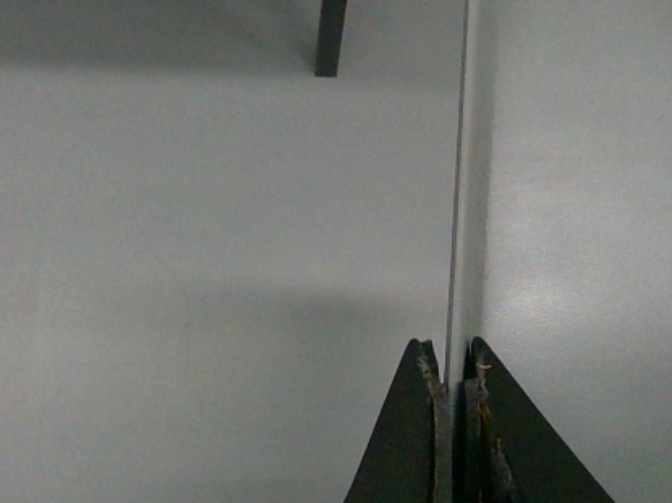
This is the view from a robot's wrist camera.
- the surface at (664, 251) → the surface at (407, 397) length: 59 millimetres.
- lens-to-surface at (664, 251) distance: 111 millimetres.
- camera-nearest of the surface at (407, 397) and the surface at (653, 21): The surface at (407, 397).
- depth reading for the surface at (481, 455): 83 millimetres.
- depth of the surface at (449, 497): 76 millimetres.
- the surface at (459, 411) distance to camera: 94 millimetres.
